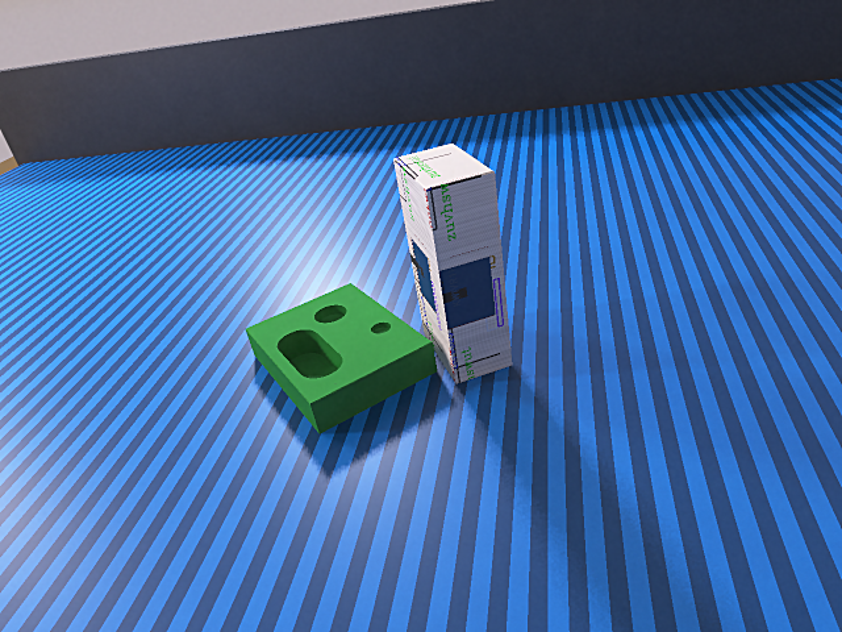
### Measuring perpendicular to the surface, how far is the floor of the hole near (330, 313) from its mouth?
0.8 cm

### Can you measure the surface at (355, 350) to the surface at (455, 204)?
12.0 cm

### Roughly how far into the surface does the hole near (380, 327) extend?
0.4 cm

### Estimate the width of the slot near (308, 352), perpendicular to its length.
2.8 cm

